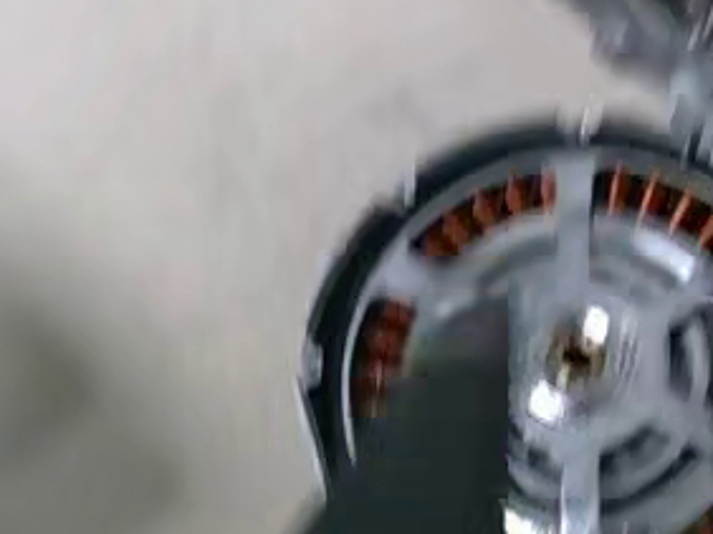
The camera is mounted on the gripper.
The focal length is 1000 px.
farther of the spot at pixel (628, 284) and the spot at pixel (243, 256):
The spot at pixel (243, 256)
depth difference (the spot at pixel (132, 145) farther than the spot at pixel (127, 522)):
3.2cm
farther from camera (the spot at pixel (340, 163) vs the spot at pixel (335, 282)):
The spot at pixel (340, 163)
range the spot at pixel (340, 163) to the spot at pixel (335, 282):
4.8cm
